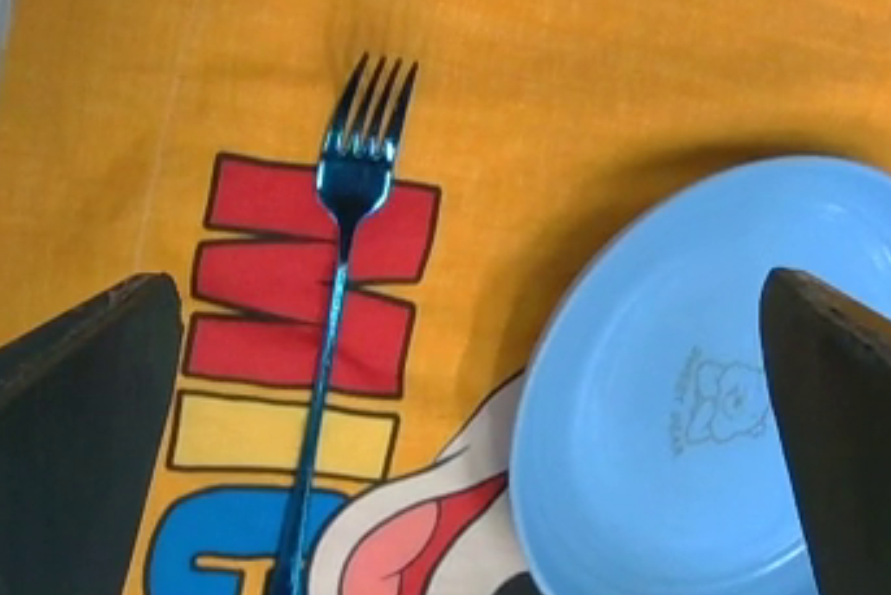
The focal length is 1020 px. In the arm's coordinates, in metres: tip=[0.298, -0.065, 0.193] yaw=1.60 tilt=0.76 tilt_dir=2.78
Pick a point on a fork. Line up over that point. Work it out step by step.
Fork: at (331, 323)
Spot straight below the gripper: (279, 134)
Gap right in the picture: about 0.015 m
Gap up in the picture: about -0.063 m
Picture right, in the arm's axes = (cos(yaw), sin(yaw)) = (cos(1.60), sin(1.60)) = (-0.029, 1.000)
Picture up, in the arm's axes = (-sin(yaw), cos(yaw)) = (-1.000, -0.029)
Move = gap right * picture right + gap up * picture up = 0.015 * (-0.029, 1.000) + (-0.063) * (-1.000, -0.029) = (0.063, 0.017) m
Target = tip + move = (0.298, -0.065) + (0.063, 0.017) = (0.361, -0.048) m
Length of the move = sqrt(0.063^2 + 0.017^2) = 0.065 m
Already lined up (within 0.02 m)? 0.065 >= 0.02, so no
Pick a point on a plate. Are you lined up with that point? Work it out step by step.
Plate: at (746, 401)
Spot straight below the gripper: (279, 134)
Gap right in the picture: about 0.176 m
Gap up in the picture: about -0.114 m
Picture right, in the arm's axes = (cos(yaw), sin(yaw)) = (cos(1.60), sin(1.60)) = (-0.029, 1.000)
Picture up, in the arm's axes = (-sin(yaw), cos(yaw)) = (-1.000, -0.029)
Move = gap right * picture right + gap up * picture up = 0.176 * (-0.029, 1.000) + (-0.114) * (-1.000, -0.029) = (0.109, 0.179) m
Target = tip + move = (0.298, -0.065) + (0.109, 0.179) = (0.407, 0.114) m
Length of the move = sqrt(0.109^2 + 0.179^2) = 0.210 m
Lined up (within 0.02 m)? 0.210 >= 0.02, so no
